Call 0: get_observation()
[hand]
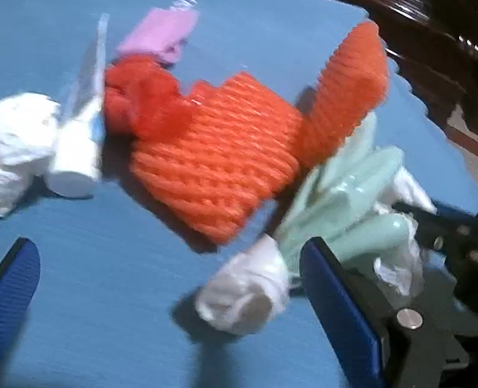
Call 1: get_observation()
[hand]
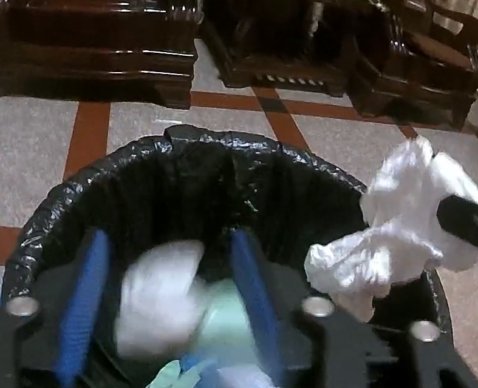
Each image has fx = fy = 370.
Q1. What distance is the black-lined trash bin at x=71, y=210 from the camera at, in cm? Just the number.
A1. 25.7

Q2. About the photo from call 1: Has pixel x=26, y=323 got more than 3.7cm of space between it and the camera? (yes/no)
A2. Yes

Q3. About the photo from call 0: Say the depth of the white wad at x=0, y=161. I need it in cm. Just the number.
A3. 14.0

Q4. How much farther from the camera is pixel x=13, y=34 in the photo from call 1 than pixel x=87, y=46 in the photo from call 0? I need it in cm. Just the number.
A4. 73.5

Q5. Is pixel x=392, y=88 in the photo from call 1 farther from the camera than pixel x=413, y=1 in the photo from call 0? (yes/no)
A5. Yes

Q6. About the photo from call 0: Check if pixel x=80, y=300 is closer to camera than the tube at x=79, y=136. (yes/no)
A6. Yes

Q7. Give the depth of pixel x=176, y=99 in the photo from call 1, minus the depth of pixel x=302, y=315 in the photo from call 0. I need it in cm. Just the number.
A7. 114.9

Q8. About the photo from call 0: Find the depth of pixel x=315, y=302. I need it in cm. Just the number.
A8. 10.9

